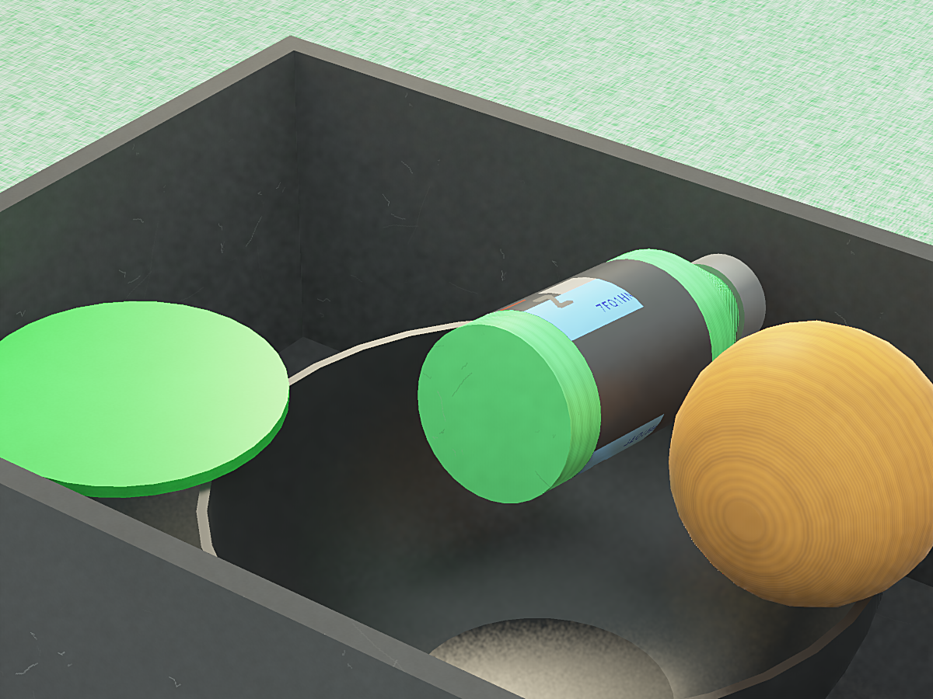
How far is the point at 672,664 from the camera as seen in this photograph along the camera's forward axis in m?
0.82

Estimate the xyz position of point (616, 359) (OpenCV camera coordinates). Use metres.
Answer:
(0.042, 0.003, 0.740)

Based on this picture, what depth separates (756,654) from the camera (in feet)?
2.64

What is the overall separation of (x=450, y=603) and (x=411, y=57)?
7.041 ft

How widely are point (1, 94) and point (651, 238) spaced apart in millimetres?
2088

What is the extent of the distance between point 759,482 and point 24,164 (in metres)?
2.12

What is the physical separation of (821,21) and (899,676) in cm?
227.9

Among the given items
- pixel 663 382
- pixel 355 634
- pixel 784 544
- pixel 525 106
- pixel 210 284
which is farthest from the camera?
pixel 525 106

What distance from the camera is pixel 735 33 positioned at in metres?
3.01

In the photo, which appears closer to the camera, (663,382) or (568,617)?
(663,382)

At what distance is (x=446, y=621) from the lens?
83.4 centimetres

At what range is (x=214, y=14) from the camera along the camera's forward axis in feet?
9.98

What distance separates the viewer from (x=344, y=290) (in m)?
0.96

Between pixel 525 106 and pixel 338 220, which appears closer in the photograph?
pixel 338 220

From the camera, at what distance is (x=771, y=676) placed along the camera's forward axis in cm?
69.6

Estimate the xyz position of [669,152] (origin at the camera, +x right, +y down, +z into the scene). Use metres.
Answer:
(0.209, -0.204, 2.758)

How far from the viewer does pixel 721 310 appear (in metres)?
0.78
